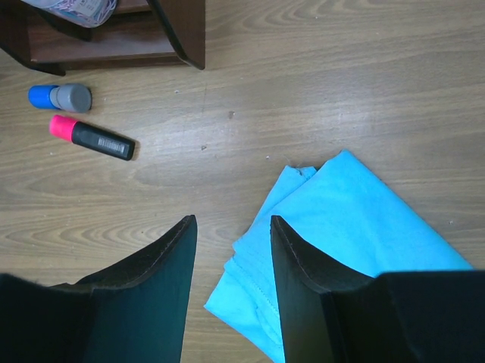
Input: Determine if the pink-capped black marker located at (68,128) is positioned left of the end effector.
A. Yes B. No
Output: A
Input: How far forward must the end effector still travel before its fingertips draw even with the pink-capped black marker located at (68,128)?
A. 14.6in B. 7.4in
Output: B
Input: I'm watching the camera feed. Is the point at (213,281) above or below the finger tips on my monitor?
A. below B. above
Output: A
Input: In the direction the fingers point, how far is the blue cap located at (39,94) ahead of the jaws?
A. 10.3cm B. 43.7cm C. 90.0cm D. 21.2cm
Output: D
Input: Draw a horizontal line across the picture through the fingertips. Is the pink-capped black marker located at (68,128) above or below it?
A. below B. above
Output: B
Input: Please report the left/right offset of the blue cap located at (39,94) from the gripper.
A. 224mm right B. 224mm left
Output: B
